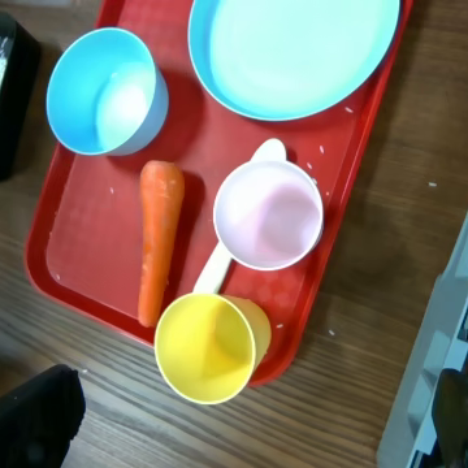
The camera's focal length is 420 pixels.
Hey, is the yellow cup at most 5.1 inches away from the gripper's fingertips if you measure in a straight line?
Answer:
No
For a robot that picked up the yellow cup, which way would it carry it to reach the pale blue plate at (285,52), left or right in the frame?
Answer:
Right
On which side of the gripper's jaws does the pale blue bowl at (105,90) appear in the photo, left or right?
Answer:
Left
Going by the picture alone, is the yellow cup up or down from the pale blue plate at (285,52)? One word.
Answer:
Down
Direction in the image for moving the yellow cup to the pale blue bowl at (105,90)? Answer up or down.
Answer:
Up
